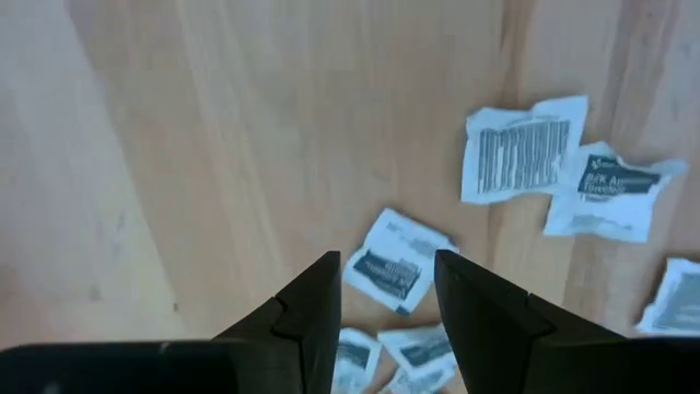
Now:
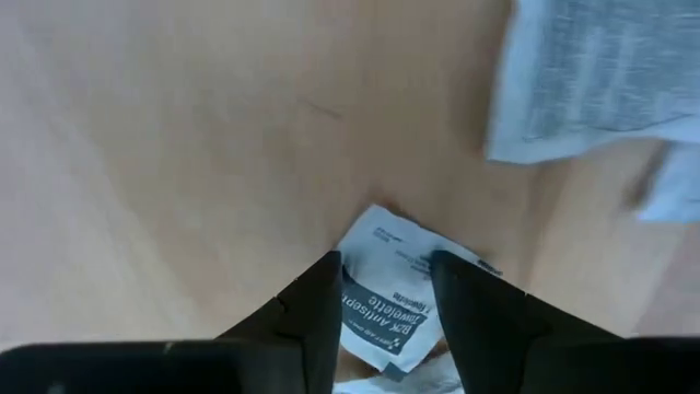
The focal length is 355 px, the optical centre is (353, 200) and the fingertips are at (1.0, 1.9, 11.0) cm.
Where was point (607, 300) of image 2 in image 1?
[544, 276]
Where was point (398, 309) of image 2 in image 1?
[403, 269]
